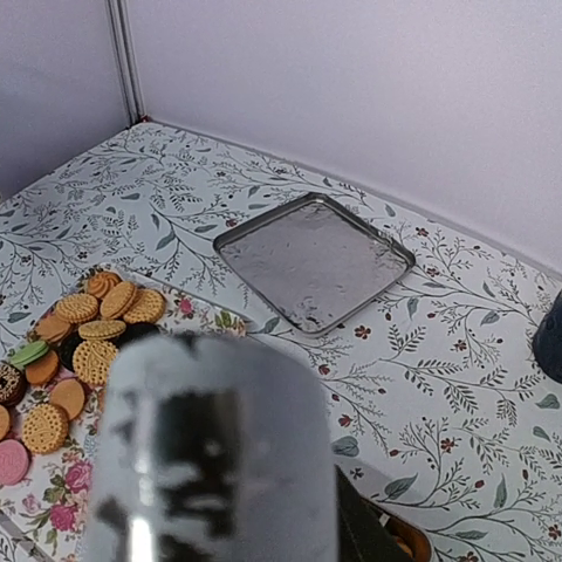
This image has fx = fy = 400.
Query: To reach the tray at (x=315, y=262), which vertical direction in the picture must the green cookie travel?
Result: Up
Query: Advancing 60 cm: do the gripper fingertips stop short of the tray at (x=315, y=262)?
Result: No
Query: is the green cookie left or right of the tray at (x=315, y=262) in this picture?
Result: Left
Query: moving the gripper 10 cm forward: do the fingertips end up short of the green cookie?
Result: Yes
